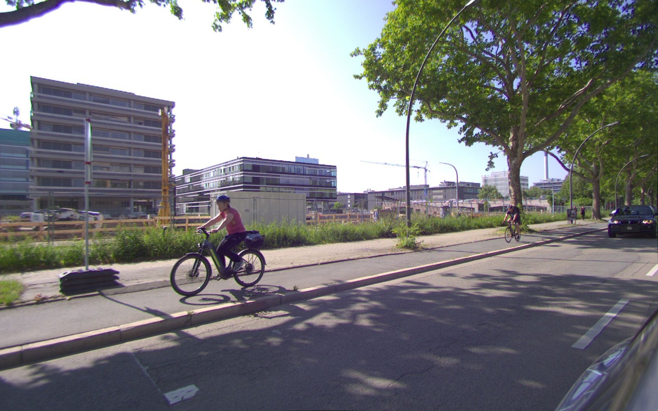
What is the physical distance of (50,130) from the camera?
7052cm

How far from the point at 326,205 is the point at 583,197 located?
8630 centimetres

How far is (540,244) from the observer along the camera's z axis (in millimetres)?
15279

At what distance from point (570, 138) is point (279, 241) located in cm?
4049

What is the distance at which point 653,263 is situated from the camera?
9024 mm

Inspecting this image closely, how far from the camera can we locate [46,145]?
230 ft

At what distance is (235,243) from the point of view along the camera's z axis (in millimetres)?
6366

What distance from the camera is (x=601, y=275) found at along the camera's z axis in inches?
300

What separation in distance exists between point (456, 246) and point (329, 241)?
5.14 meters

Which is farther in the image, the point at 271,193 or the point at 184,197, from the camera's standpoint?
the point at 271,193

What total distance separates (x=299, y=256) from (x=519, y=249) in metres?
8.87

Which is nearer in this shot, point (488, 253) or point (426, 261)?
point (426, 261)

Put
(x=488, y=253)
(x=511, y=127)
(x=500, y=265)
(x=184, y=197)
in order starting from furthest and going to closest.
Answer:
(x=511, y=127) → (x=184, y=197) → (x=488, y=253) → (x=500, y=265)

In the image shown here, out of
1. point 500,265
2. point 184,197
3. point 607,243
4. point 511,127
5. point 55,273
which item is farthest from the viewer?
point 511,127

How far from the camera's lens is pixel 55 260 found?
28.2ft

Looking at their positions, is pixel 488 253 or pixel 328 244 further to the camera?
pixel 328 244

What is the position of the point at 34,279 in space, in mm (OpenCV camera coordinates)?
(-6095, 1581, 7140)

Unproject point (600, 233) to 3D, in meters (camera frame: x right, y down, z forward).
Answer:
(17.43, 1.91, 21.46)

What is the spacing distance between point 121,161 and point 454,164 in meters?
76.3

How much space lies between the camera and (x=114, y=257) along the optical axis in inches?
368

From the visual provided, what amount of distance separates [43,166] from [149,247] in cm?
7924

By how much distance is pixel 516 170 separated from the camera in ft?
70.2

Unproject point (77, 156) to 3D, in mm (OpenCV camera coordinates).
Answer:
(-53219, -9417, 73154)
